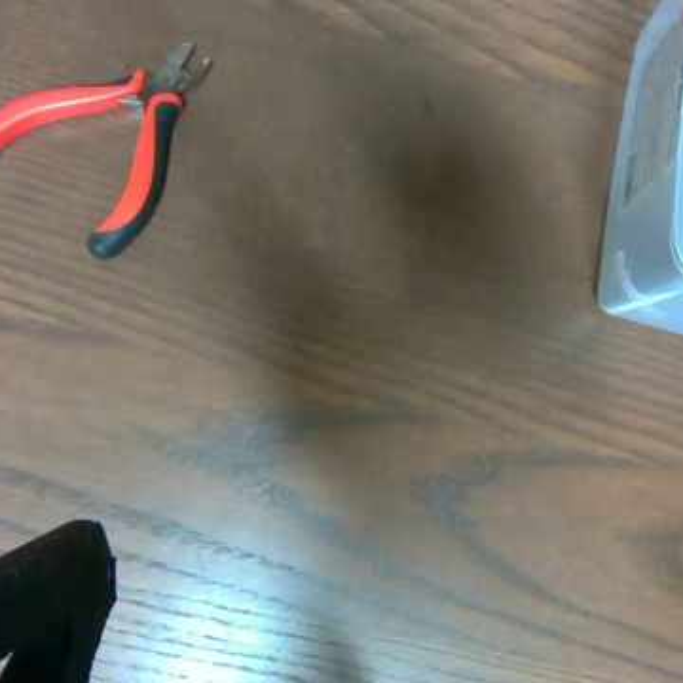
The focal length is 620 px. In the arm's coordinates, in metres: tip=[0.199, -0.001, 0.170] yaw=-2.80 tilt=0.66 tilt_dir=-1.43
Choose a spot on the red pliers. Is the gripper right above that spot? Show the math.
Red pliers: pixel (158, 86)
Where the gripper would land: (348, 494)
Error right in the image ≈ -0.095 m
Error up in the image ≈ 0.187 m
Image right, in the arm's axes = (cos(yaw), sin(yaw)) = (cos(-2.80), sin(-2.80)) = (-0.942, -0.335)
Image up, in the arm's axes = (-sin(yaw), cos(yaw)) = (0.335, -0.942)
Move = error right × image right + error up × image up = -0.095 × (-0.942, -0.335) + 0.187 × (0.335, -0.942) = (0.152, -0.144) m
New position = tip + move = (0.199, -0.001) + (0.152, -0.144) = (0.351, -0.145) m
Length of the move = √(0.152² + (-0.144)²) = 0.209 m
Lined up (within 0.02 m)? 0.209 ≥ 0.02, so no
